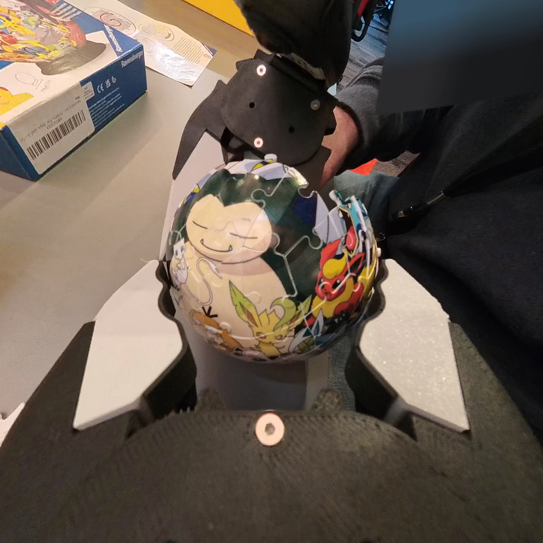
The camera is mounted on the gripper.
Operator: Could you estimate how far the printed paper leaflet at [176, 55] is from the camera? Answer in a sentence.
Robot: The depth is 35.2 cm.
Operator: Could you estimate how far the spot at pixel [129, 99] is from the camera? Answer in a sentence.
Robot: The depth is 26.6 cm.
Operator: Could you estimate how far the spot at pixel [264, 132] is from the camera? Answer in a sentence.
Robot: The depth is 15.0 cm.
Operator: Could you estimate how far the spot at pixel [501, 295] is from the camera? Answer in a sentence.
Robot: The depth is 16.4 cm.
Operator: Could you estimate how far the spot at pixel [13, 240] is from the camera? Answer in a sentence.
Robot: The depth is 16.9 cm.
